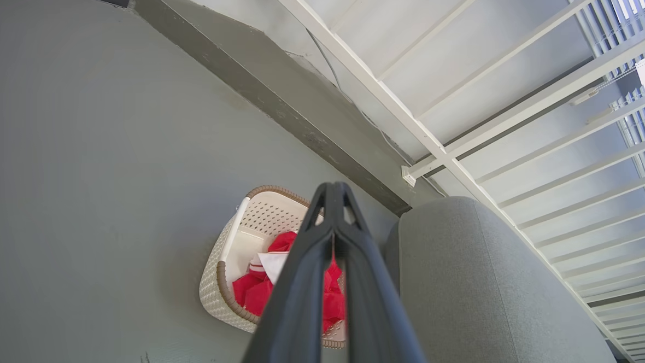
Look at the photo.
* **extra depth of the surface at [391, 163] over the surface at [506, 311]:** 55.2cm
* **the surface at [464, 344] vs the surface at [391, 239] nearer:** the surface at [464, 344]
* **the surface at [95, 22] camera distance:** 54.4cm
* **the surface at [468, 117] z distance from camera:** 100.9cm
